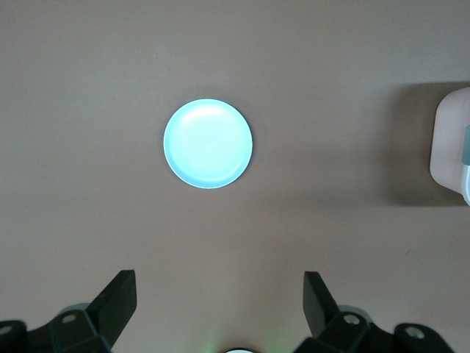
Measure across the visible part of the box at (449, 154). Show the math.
Physical size ≈ 18.1 cm
Edges: (449, 93), (449, 189)
Apparent size = 189 − 93 = 96 px
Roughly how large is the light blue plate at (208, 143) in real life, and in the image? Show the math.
Physical size ≈ 18.6 cm
Edges: (176, 111), (239, 175)
Apparent size = √((239 − 176)² + (175 − 111)²) = 90 px
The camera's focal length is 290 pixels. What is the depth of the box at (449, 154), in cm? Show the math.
Depth = focal length × physical size ÷ apparent size = 290 × 18.1 ÷ 96 = 54.7 cm
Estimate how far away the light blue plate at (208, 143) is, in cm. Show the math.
Depth = focal length × physical size ÷ apparent size = 290 × 18.6 ÷ 90 = 59.9 cm
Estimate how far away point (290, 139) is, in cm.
59.9
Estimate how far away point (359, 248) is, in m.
0.643
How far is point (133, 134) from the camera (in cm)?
61.2
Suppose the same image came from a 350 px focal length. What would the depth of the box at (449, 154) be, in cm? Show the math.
Depth = focal length × physical size ÷ apparent size = 350 × 18.1 ÷ 96 = 66.0 cm
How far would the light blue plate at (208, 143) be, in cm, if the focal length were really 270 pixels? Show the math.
Depth = focal length × physical size ÷ apparent size = 270 × 18.6 ÷ 90 = 55.8 cm
